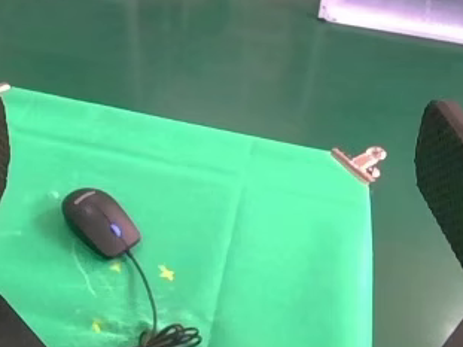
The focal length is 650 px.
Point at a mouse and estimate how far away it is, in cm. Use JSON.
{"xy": [103, 227], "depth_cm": 80.4}
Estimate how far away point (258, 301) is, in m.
0.766
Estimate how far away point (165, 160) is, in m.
0.972
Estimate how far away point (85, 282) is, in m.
0.778
